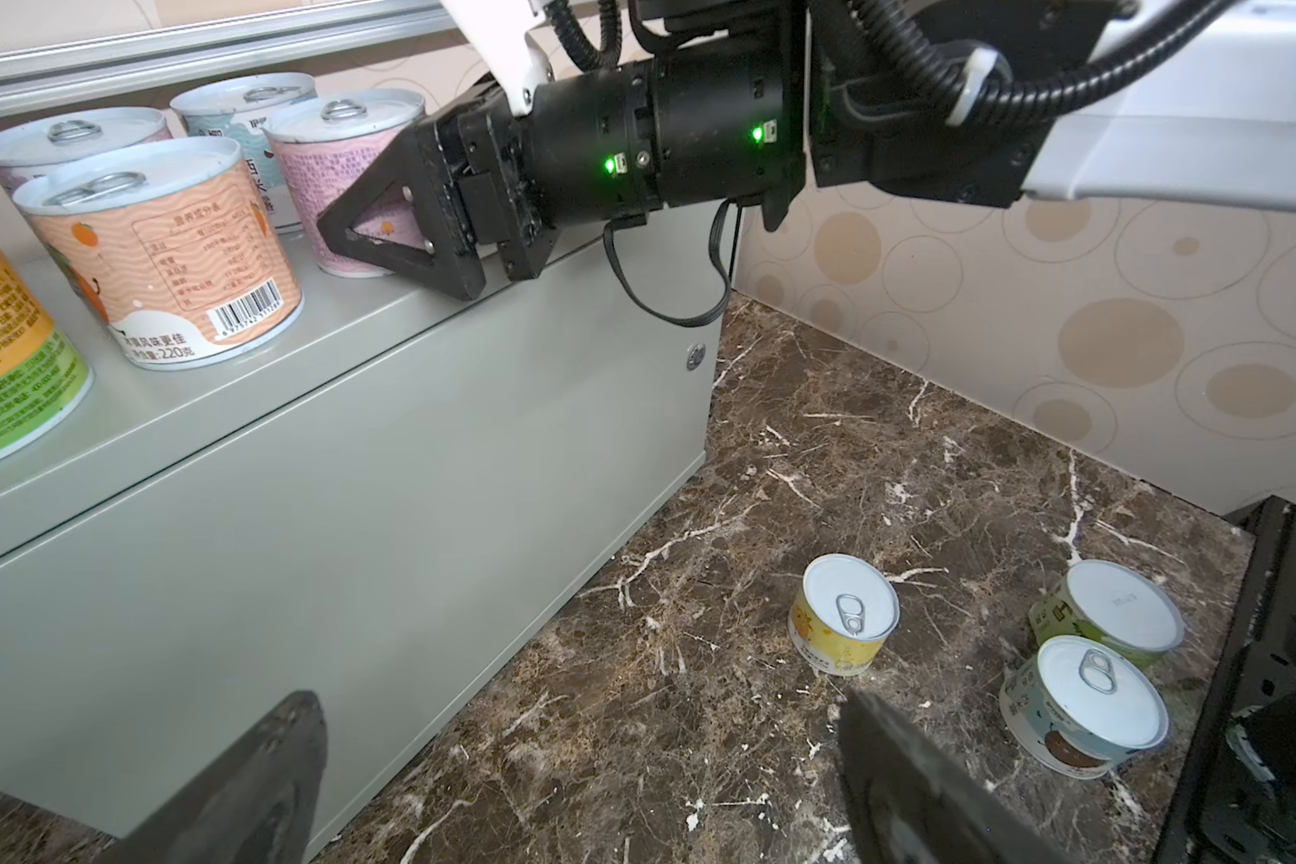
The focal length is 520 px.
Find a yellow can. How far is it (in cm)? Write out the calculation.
Location: (846, 611)
Endpoints: (808, 662), (872, 566)
Size in pixels = √((872 - 808)² + (662 - 566)²) = 115 px
Real size ≈ 9.6 cm
Depth = focal length × real size / size in pixels = 520 × 9.6 / 115 = 43.4 cm
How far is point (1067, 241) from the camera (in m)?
0.60
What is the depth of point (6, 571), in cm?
17.9
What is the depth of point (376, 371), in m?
0.25
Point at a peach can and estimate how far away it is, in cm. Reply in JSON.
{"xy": [146, 218], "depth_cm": 18.0}
